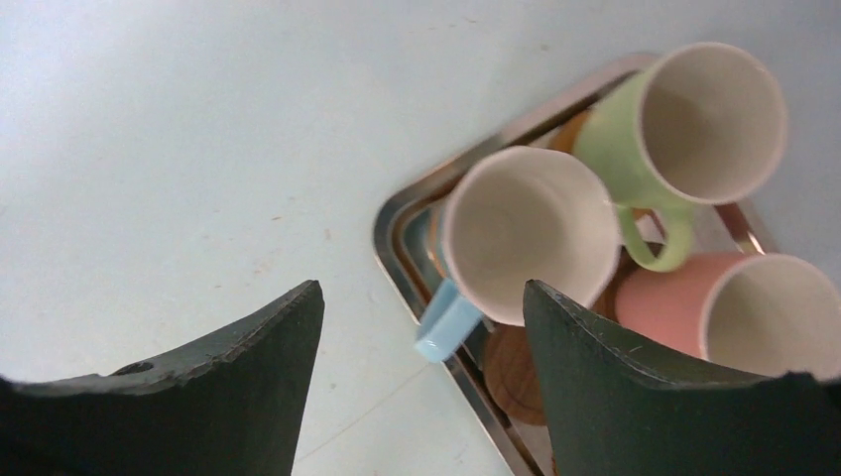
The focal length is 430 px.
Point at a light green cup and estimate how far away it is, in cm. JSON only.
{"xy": [681, 139], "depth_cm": 26.1}
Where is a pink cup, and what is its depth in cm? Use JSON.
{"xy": [743, 309], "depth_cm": 25.9}
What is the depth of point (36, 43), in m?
0.29
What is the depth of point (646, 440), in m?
0.07
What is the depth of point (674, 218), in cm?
22.7
